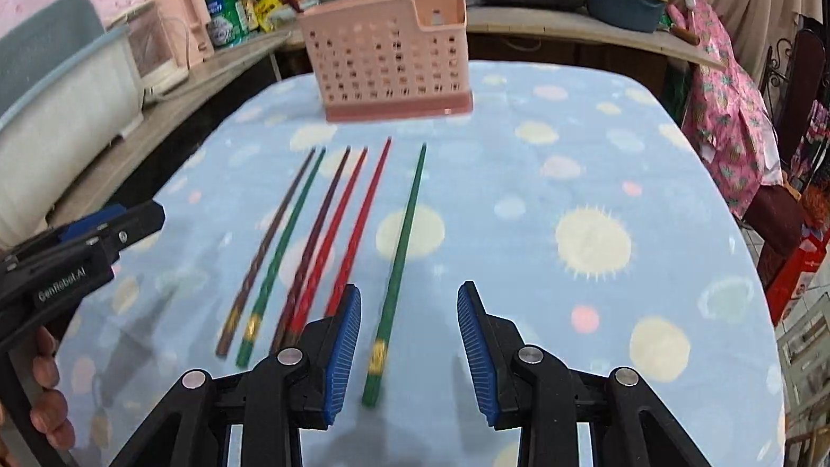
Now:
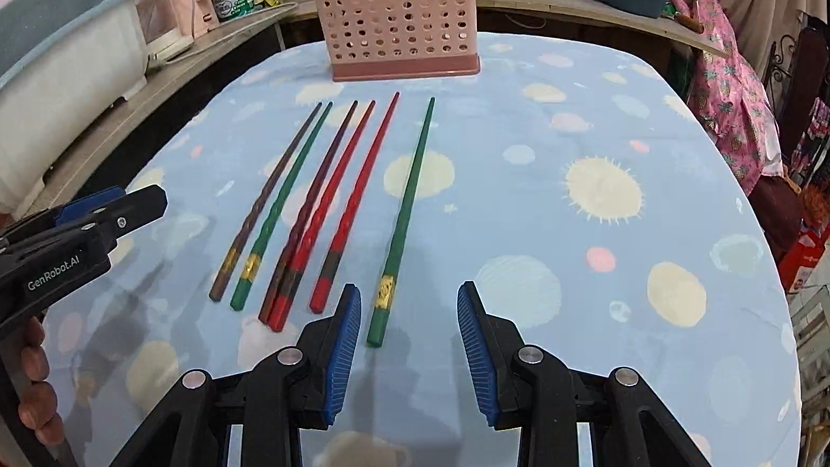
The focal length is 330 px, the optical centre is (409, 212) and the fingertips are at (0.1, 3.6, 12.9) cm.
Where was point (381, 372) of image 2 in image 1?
[375, 431]
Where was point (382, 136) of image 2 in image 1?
[375, 189]
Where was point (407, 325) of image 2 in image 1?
[401, 382]
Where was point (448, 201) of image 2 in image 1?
[438, 262]
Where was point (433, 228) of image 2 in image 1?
[423, 291]
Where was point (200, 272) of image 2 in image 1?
[205, 328]
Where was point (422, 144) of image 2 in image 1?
[414, 198]
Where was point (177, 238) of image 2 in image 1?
[181, 290]
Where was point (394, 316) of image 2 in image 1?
[387, 377]
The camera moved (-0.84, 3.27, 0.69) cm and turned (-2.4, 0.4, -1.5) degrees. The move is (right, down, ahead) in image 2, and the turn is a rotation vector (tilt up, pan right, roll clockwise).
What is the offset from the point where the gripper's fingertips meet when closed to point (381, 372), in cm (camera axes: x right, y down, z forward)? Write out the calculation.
Same point in image 1: (375, 431)
Lens distortion: too large to triangulate
Estimated depth ≈ 14.7 cm
Right of the camera ≈ -1.4 cm
Down from the camera ≈ 7.8 cm
From the fingertips = (right, down, depth) - fingertips = (-1.4, 7.8, 14.7) - (0.1, 3.6, 12.9) = (-1.5, 4.2, 1.8) cm
Is that point where the fingertips would close? no
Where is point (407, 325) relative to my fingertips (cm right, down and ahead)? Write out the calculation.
Same point in image 1: (401, 382)
Lens distortion: too large to triangulate
Estimated depth ≈ 16.3 cm
Right of the camera ≈ -0.1 cm
Down from the camera ≈ 5.8 cm
From the fingertips = (right, down, depth) - fingertips = (-0.1, 5.8, 16.3) - (0.1, 3.6, 12.9) = (-0.2, 2.2, 3.4) cm
Is that point where the fingertips would close? no
